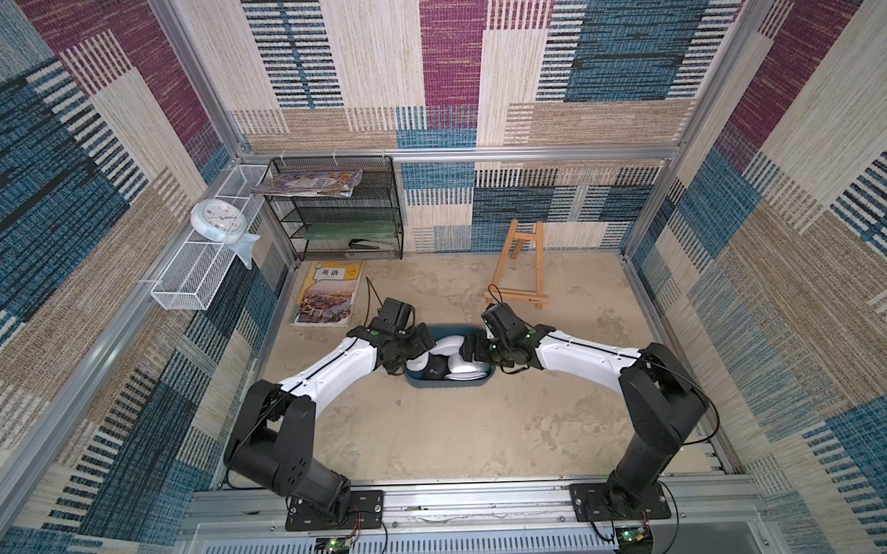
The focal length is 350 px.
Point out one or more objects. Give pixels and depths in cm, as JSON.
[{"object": "black stapler", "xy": [356, 243], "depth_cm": 111.7}, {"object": "black wire mesh shelf", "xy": [355, 225], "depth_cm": 113.2}, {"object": "magazine on shelf top", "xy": [300, 183], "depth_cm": 88.4}, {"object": "white round clock", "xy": [222, 221], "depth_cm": 76.4}]
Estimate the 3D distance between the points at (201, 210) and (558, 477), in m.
0.98
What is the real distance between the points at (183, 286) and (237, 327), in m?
0.27
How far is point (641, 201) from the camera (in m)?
1.11
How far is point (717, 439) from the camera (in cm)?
87.9
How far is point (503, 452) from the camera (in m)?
0.82
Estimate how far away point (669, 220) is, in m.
1.04
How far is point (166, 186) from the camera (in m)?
0.71
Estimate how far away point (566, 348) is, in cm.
60.3
